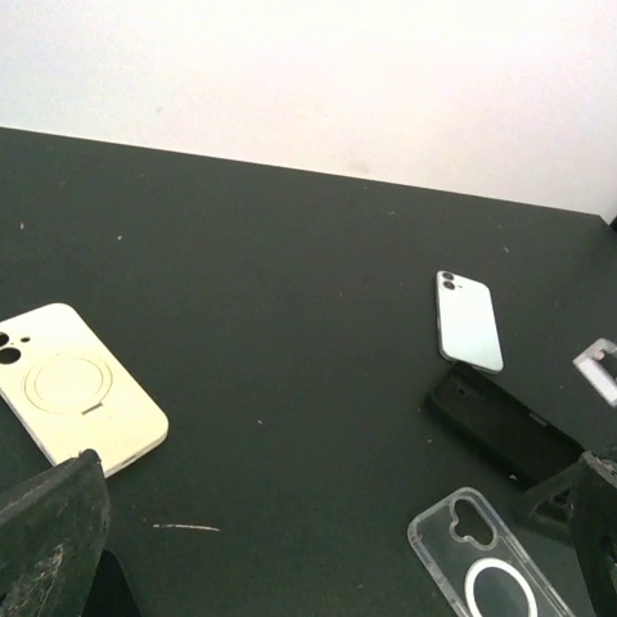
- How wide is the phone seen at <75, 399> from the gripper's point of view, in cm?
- Approximately 7.5 centimeters.
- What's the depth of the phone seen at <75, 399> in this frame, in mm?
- Around 352 millimeters.
